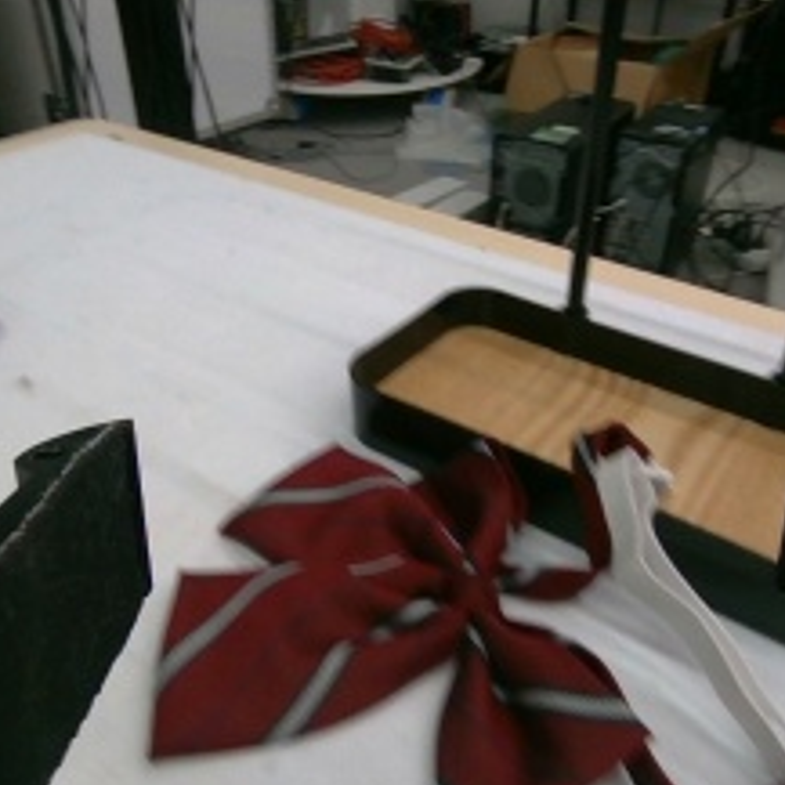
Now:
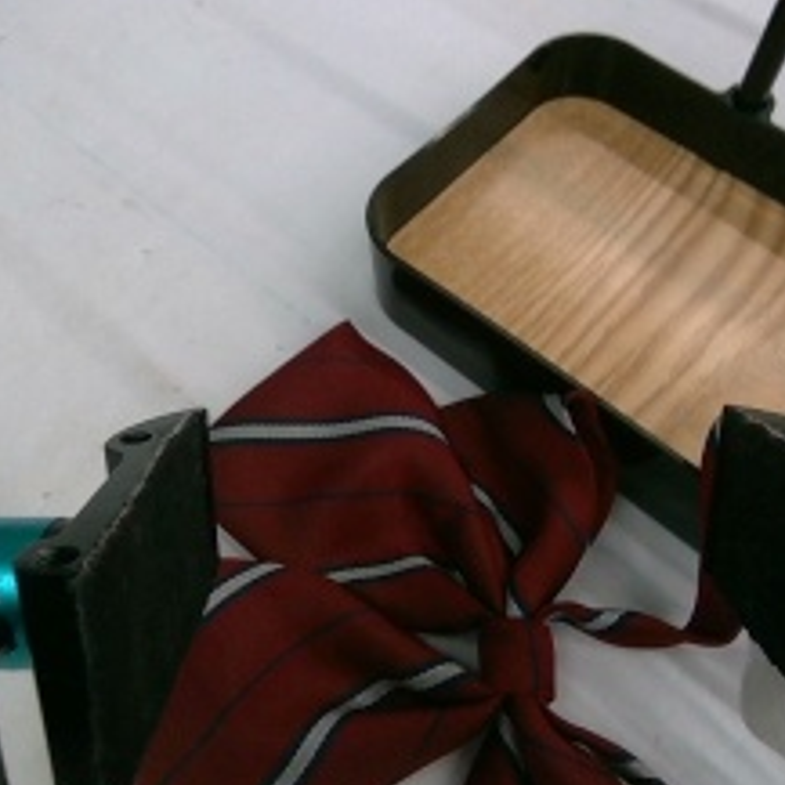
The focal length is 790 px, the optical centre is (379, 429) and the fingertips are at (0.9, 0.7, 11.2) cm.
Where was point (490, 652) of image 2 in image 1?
[454, 590]
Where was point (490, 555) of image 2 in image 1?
[447, 543]
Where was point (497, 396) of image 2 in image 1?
[441, 463]
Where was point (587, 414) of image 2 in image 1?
[499, 448]
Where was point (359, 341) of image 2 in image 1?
[344, 452]
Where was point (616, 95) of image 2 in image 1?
[496, 322]
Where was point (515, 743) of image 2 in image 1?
[480, 641]
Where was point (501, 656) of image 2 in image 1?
[462, 591]
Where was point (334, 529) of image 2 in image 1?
[338, 546]
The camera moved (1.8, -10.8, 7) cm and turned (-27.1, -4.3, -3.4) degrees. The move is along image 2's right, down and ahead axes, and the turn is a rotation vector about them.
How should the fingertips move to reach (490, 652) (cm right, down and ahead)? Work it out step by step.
In image 1: (454, 590)
Lens distortion: small
Corrected for the turn = (454, 590) rotated by (27.1, 4.3, 3.4) degrees = (519, 215)
Disparity in y = 215 − 652 = -437 px
Pixels from centre = 215 − 429 = -214 px
Depth = (focal length × move down − pixels from centre × move ahead) ÷ disparity = (790 × (-10.8) − (-214) × 7) ÷ (-437) = (-8532 − (-1498)) ÷ (-437) = -7034 ÷ (-437) = 16.1 cm
Right of the camera = (x − centre x) × depth ÷ focal length = (490 − 379) × 16.1 ÷ 790 = 2.3 cm
Down from the camera = (y − centre y) × depth ÷ focal length = (652 − 429) × 16.1 ÷ 790 = 4.5 cm
From the fingertips = (right, down, depth) − fingertips = (2.3, 4.5, 16.1) − (0.9, 0.7, 11.2) = (1.4, 3.8, 4.9) cm
Between the fingers? no
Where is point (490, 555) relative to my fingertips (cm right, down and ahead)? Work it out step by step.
In image 1: (447, 543)
Lens distortion: small
Corrected for the turn = (447, 543) rotated by (27.1, 4.3, 3.4) degrees = (517, 164)
Disparity in y = 164 − 555 = -391 px
Pixels from centre = 164 − 429 = -265 px
Depth = (focal length × move down − pixels from centre × move ahead) ÷ disparity = (790 × (-10.8) − (-265) × 7) ÷ (-391) = (-8532 − (-1855)) ÷ (-391) = -6677 ÷ (-391) = 17.1 cm
Right of the camera = (x − centre x) × depth ÷ focal length = (490 − 379) × 17.1 ÷ 790 = 2.4 cm
Down from the camera = (y − centre y) × depth ÷ focal length = (555 − 429) × 17.1 ÷ 790 = 2.7 cm
From the fingertips = (right, down, depth) − fingertips = (2.4, 2.7, 17.1) − (0.9, 0.7, 11.2) = (1.5, 2.0, 5.9) cm
Between the fingers? no
